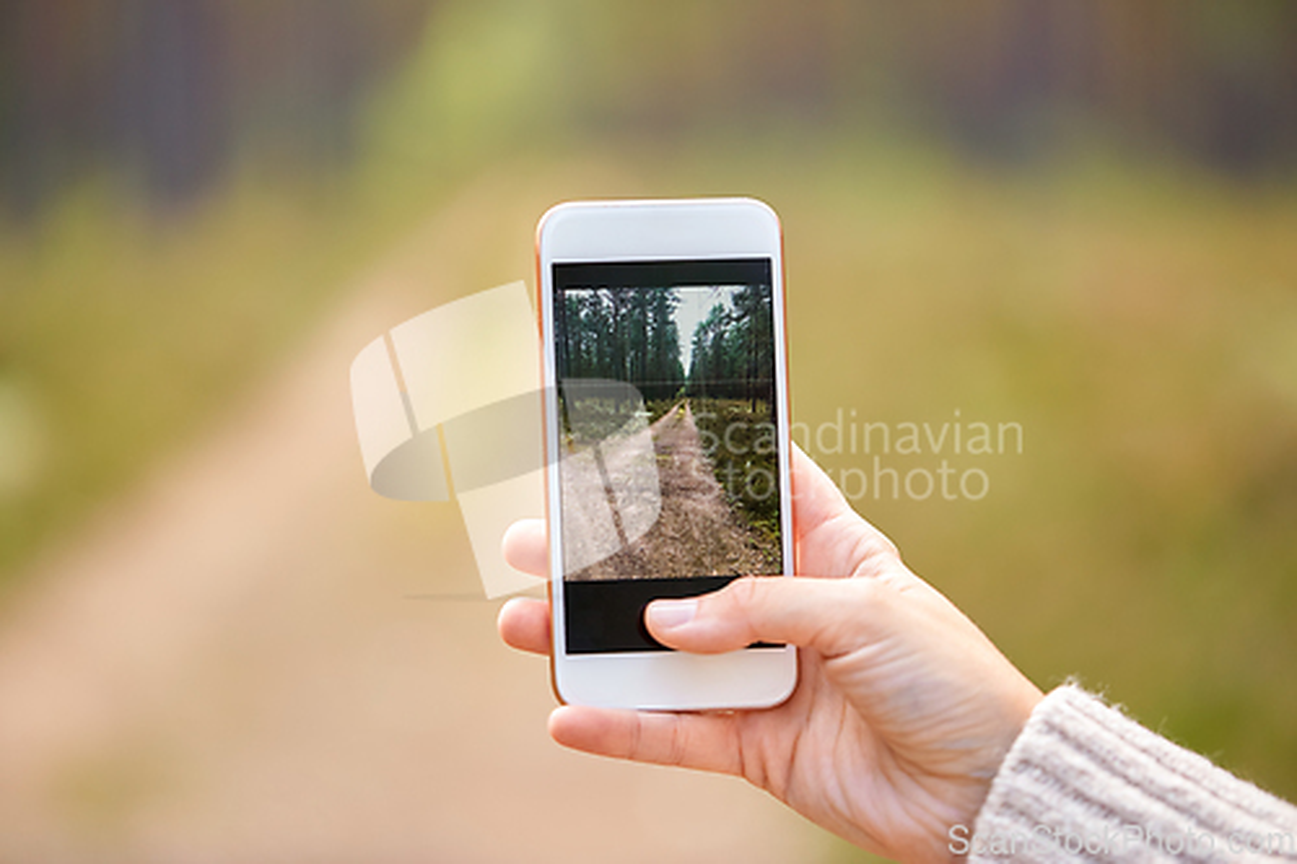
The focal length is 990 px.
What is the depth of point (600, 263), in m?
0.266
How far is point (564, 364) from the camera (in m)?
0.268
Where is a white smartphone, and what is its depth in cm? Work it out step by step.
Pixel: (662, 439)
Edges: (662, 201), (662, 709)
Span in pixels = 709 - 201 = 508 px
Actual span ≈ 13.7 cm
Distance from the camera = focal length * actual span / span in pixels = 990 * 13.7 / 508 = 26.7 cm
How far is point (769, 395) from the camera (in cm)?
27.0
